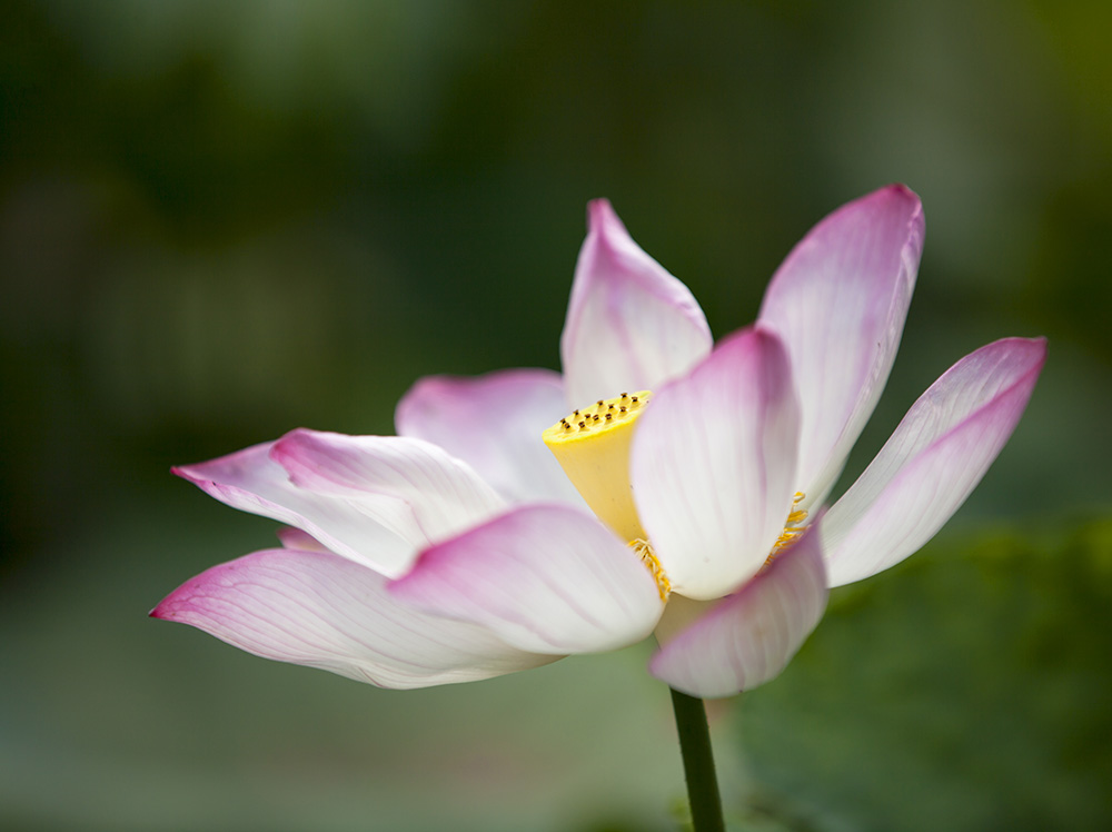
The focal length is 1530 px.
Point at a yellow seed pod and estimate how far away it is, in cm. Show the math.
Pixel: (602, 457)
Edge pixels: (594, 404), (623, 538)
Apparent size = √((623 − 594)² + (538 − 404)²) = 137 px
True size ≈ 3.4 cm
Distance from the camera = focal length × true size / apparent size = 1530 × 3.4 / 137 = 38.0 cm
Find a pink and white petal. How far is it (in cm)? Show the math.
Pixel: (335, 623)
Edge pixels: (175, 590), (552, 660)
Apparent size = √((552 − 175)² + (660 − 590)²) = 383 px
True size ≈ 7.9 cm
Distance from the camera = focal length × true size / apparent size = 1530 × 7.9 / 383 = 31.6 cm
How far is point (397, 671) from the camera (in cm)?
32.4
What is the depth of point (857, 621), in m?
0.444
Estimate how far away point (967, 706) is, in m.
0.431
